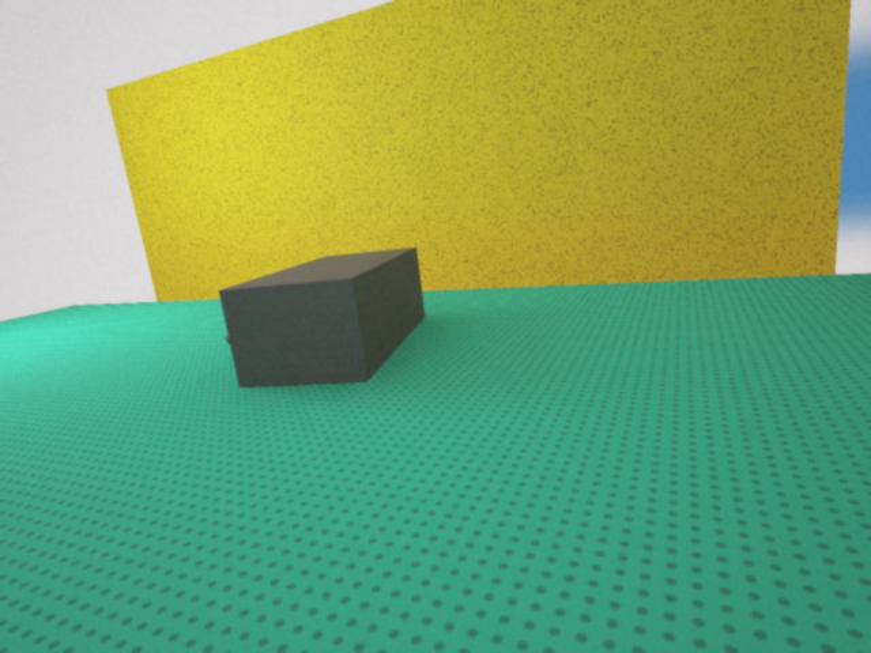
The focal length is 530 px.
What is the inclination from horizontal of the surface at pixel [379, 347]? 90°.
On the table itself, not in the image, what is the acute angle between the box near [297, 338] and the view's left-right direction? 79°.
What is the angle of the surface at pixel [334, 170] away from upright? 0°.
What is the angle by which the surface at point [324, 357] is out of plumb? 0°.
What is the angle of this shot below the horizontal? 13°.
